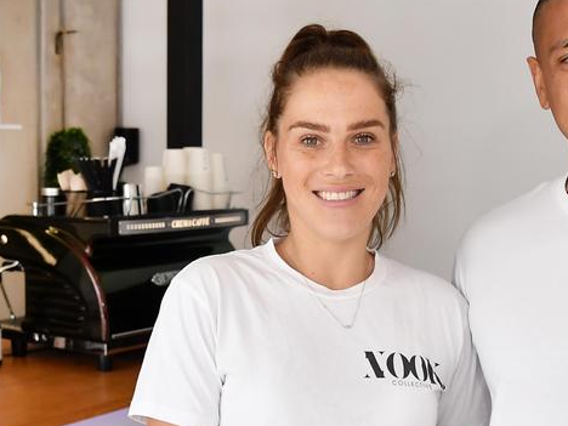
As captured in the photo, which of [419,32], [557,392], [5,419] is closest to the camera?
[557,392]

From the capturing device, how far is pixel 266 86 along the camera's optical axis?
5585 millimetres

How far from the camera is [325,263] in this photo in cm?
169

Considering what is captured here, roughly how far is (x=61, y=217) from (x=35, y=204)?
17 cm

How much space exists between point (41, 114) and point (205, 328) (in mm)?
4443

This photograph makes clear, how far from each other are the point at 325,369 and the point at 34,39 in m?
4.56

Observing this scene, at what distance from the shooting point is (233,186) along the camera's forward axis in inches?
234

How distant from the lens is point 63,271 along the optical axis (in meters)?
3.28

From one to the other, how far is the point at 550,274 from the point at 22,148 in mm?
4534

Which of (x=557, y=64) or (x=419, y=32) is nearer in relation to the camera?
(x=557, y=64)

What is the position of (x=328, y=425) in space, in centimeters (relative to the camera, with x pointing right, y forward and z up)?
(7, 156, -32)

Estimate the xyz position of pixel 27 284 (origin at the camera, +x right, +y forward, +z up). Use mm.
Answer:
(-867, 3457, -241)

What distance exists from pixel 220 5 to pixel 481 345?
4447mm

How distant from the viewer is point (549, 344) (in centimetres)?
157

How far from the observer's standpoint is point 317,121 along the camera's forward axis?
1.66 m

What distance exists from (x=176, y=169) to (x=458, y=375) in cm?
226

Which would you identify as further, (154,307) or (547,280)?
(154,307)

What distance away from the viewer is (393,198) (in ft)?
6.23

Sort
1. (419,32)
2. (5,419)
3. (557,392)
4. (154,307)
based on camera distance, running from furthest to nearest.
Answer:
(419,32)
(154,307)
(5,419)
(557,392)

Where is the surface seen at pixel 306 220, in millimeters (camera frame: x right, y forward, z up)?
(34, 1666, -13)

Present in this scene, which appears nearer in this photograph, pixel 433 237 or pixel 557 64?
pixel 557 64

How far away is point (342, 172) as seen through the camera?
1.63m

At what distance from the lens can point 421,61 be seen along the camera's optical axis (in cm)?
523
